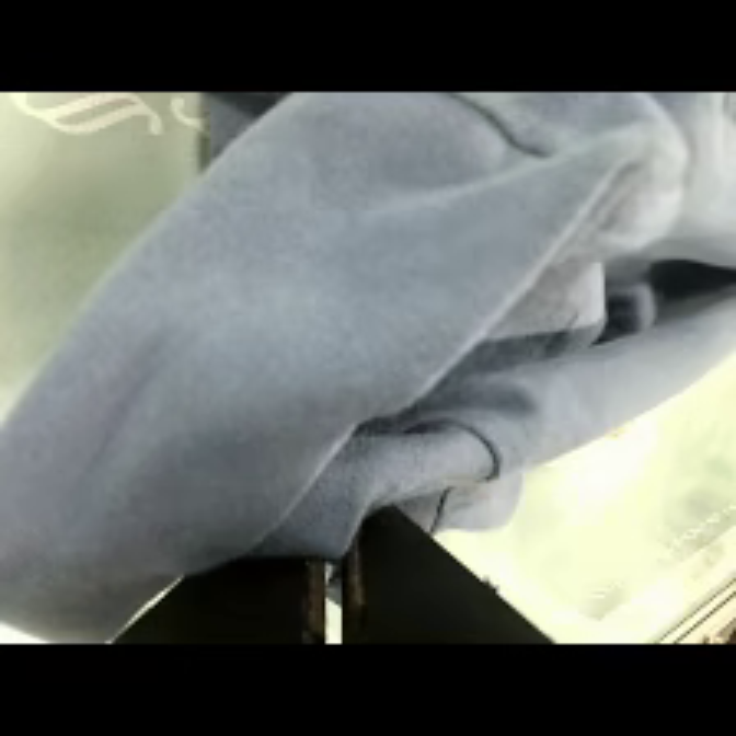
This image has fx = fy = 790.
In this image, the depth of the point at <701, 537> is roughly 51 cm.
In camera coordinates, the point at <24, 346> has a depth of 17 cm.
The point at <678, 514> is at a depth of 47 cm.
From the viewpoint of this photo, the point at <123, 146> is 17 cm away.
